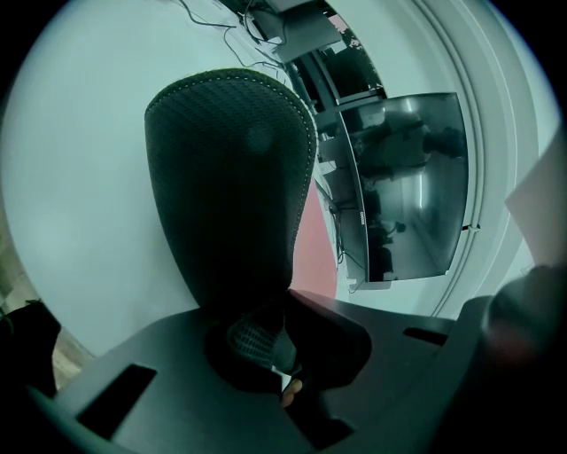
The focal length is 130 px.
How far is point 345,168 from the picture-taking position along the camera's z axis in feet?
1.410

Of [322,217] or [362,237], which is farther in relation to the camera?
[362,237]

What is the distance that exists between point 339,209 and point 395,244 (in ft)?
0.775

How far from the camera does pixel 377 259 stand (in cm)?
42.8

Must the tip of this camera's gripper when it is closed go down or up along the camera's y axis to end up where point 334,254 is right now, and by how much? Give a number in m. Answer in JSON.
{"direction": "down", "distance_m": 0.047}

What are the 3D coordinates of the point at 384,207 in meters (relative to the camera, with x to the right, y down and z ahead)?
(0.299, -0.051, 0.343)

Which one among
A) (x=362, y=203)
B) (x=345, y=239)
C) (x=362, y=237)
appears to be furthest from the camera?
(x=345, y=239)

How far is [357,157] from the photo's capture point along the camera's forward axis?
312 mm

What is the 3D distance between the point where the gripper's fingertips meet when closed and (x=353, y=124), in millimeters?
390

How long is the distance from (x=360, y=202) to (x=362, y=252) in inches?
11.60

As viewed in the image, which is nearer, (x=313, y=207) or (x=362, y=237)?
(x=313, y=207)

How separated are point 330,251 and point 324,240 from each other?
67mm

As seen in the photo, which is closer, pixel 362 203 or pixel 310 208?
pixel 310 208

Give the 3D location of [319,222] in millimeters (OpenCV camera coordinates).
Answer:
(93, -8, 334)

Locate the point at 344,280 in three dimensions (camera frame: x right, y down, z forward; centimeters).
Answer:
(31.3, 28.3, 62.4)

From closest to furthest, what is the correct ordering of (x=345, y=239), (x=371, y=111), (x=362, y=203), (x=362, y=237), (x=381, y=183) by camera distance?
(x=371, y=111), (x=381, y=183), (x=362, y=203), (x=362, y=237), (x=345, y=239)

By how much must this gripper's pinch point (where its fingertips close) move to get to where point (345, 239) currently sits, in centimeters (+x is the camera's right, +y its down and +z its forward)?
(27.3, 1.2, 45.7)

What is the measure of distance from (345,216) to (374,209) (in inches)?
5.61

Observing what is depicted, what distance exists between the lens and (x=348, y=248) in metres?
0.583

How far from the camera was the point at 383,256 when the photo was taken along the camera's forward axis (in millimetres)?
415

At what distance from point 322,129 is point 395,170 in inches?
20.60

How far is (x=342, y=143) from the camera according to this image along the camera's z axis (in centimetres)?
39.6

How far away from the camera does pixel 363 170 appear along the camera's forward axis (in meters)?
0.321

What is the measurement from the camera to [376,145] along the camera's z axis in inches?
10.83

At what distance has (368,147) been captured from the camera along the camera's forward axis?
28.7 cm

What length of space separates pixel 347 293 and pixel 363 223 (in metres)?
0.559
